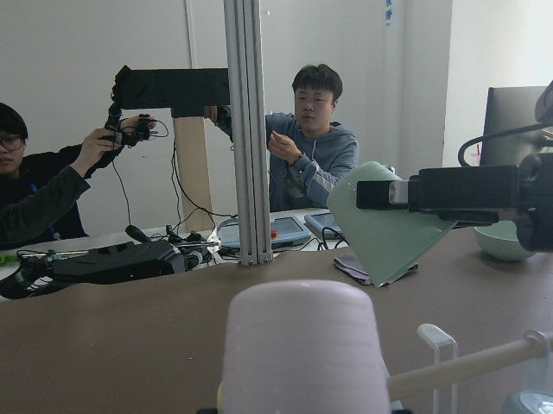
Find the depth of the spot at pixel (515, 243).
Somewhere near 0.777m.
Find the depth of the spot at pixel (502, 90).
Somewhere near 1.015m.
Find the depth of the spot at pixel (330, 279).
Somewhere near 0.771m.
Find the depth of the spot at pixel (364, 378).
Somewhere near 0.127m.
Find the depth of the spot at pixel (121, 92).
Somewhere near 1.251m.
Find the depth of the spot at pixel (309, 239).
Somewhere near 1.257m.
